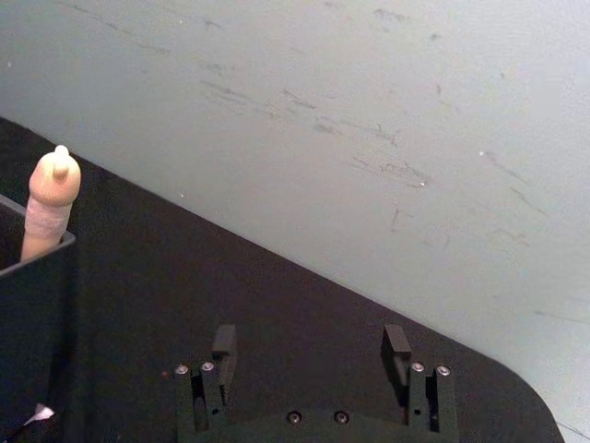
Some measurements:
Tell me if the surface at <324, 189> is beyond 18 centimeters from the camera.
yes
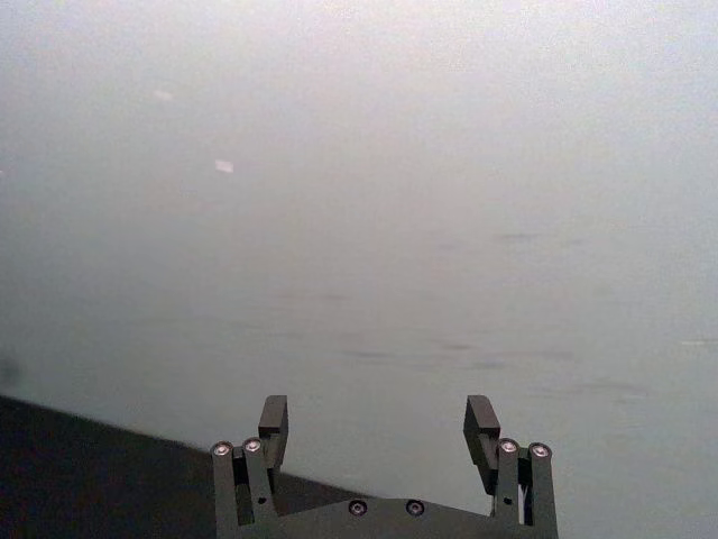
Tell me if the surface at <44, 448> is beyond 96 centimeters from the camera.
no
